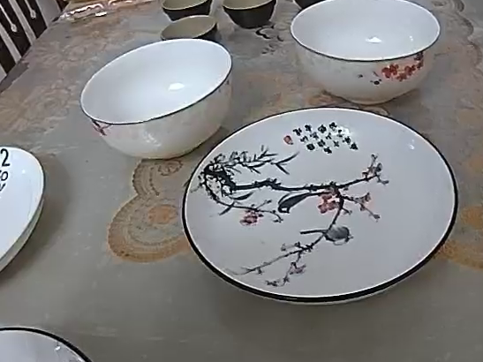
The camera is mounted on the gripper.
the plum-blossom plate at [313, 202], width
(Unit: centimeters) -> I'd estimate 17.8 cm.
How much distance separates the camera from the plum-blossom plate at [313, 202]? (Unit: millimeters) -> Roughly 370 mm.
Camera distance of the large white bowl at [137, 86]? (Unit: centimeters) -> 45.6 cm or so.
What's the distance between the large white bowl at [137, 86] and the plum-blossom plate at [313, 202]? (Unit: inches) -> They're about 8.0 in apart.
